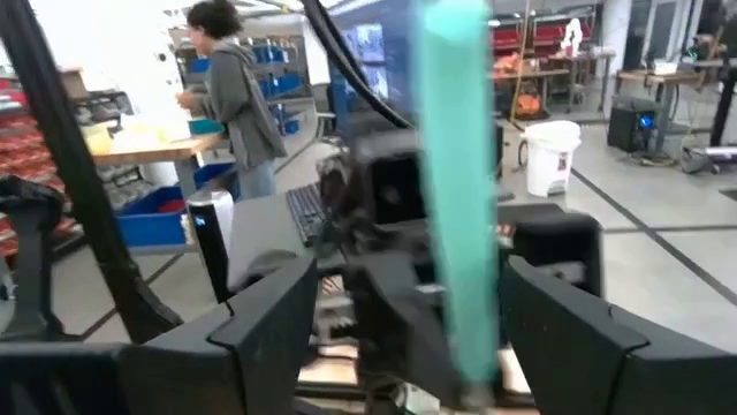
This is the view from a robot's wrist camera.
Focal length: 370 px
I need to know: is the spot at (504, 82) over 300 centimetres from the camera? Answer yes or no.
Yes
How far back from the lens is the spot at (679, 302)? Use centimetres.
199
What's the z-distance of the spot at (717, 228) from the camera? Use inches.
103
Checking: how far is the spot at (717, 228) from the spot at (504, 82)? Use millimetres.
3302
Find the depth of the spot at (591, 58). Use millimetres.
5026
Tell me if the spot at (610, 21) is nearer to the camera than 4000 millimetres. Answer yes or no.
No
